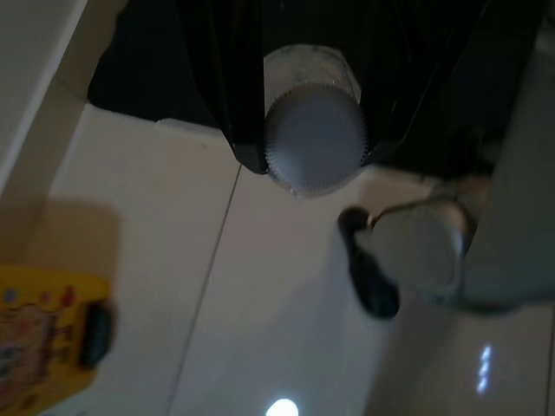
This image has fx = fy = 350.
Question: Depth-wise, which is further back, the spot at pixel 244,257 or the pale ribbed cap at 317,138? Answer in a sentence.
Answer: Out of the spot at pixel 244,257 and the pale ribbed cap at 317,138, the one further from the camera is the spot at pixel 244,257.

Question: Depth-wise, which is further back, the spot at pixel 329,129 or the spot at pixel 114,121? Answer in a sentence.
Answer: Out of the spot at pixel 329,129 and the spot at pixel 114,121, the one further from the camera is the spot at pixel 114,121.

Question: Depth-wise, which is further back, the spot at pixel 195,170 or the spot at pixel 257,134? Answer in a sentence.
Answer: Out of the spot at pixel 195,170 and the spot at pixel 257,134, the one further from the camera is the spot at pixel 195,170.

Question: Depth-wise, which is further back, the spot at pixel 94,102 or the spot at pixel 548,289? Answer in a sentence.
Answer: Out of the spot at pixel 94,102 and the spot at pixel 548,289, the one further from the camera is the spot at pixel 94,102.

